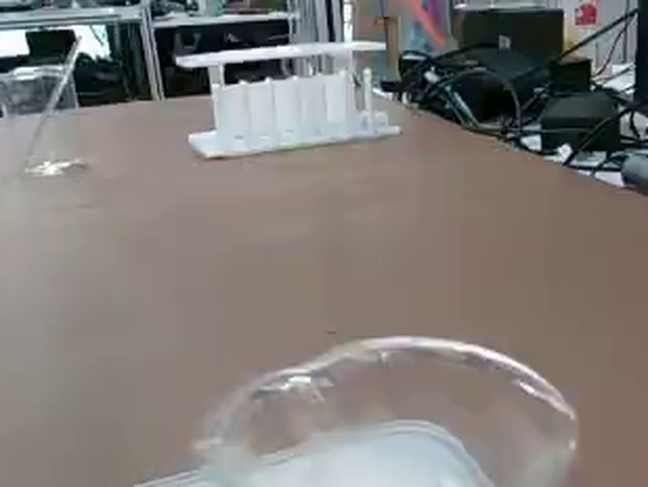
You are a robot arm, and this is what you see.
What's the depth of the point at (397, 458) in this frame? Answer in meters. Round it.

Approximately 0.22 meters.

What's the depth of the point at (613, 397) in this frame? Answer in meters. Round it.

Approximately 0.34 meters.

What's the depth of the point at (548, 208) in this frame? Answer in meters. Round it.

Approximately 0.62 meters.

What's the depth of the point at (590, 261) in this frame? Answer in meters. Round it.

Approximately 0.50 meters.

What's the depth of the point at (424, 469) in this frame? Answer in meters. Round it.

Approximately 0.21 meters.

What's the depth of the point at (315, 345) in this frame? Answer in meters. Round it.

Approximately 0.42 meters.

